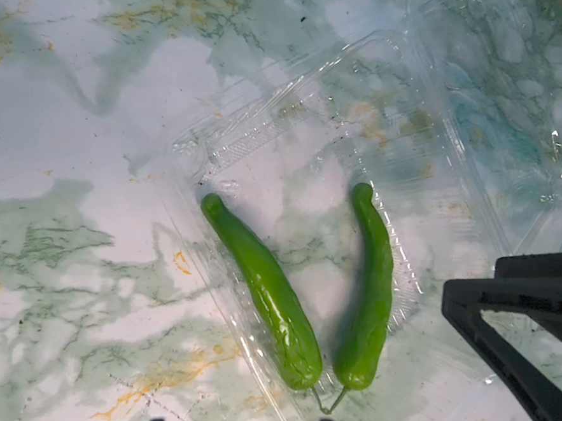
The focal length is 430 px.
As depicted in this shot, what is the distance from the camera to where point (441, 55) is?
0.280 metres

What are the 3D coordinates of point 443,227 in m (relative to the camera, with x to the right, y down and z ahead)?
(0.098, 0.010, 0.279)

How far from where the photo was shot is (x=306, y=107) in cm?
23.8

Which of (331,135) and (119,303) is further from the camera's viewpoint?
(331,135)

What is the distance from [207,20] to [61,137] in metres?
0.091

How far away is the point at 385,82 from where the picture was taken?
261 millimetres

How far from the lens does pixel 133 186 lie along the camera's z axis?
0.198 m

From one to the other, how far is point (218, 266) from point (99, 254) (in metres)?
0.059

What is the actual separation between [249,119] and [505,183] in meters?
0.183

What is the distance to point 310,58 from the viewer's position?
0.240 metres

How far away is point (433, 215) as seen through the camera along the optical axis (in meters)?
0.275

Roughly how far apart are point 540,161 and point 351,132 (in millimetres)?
152

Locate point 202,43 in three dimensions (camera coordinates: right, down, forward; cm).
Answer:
(-4.0, -8.0, 21.3)

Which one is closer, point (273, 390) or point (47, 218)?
point (47, 218)

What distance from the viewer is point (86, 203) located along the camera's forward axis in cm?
18.8

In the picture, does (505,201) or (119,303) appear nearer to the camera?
(119,303)

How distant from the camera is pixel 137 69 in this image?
0.199 metres

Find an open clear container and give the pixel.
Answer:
(303, 121)
